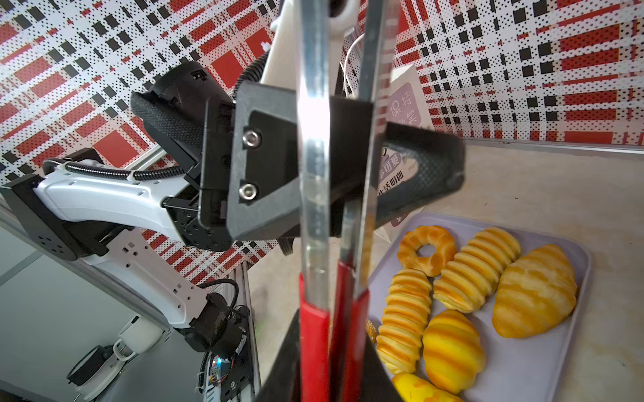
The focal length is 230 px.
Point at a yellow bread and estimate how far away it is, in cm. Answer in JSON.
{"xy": [537, 286], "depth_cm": 26.9}
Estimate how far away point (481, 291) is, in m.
0.32
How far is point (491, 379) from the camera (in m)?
0.27
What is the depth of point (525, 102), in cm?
49.9
